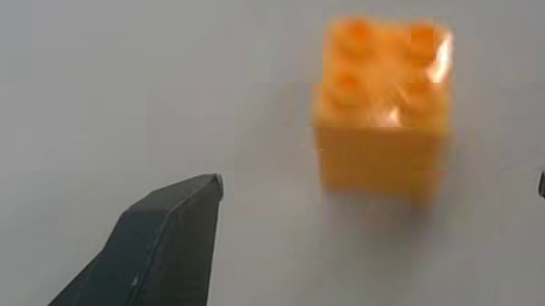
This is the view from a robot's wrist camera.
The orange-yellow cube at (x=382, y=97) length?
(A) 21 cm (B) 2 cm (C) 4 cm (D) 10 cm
C
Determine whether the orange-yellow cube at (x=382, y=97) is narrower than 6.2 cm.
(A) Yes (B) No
A
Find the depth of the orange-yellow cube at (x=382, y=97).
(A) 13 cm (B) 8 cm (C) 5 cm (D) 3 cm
A
